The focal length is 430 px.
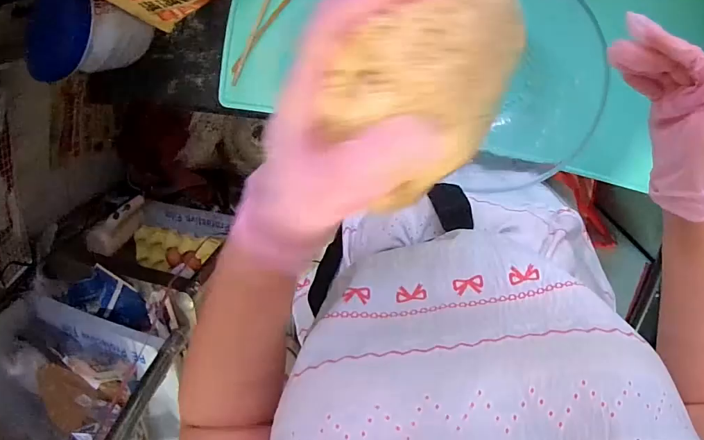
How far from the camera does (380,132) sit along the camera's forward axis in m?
0.150

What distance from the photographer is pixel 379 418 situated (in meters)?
0.198

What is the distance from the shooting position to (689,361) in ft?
0.795

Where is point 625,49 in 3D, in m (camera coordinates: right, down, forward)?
(0.181, -0.124, 0.235)

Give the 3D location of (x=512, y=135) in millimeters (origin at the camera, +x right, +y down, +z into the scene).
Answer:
(200, -110, 508)

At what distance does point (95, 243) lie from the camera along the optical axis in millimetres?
806

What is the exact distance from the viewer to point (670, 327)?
26.6 cm

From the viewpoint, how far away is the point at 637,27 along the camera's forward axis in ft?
0.722

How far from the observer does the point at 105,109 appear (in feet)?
3.286

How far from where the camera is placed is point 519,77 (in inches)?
19.83

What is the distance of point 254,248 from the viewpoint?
0.215 metres
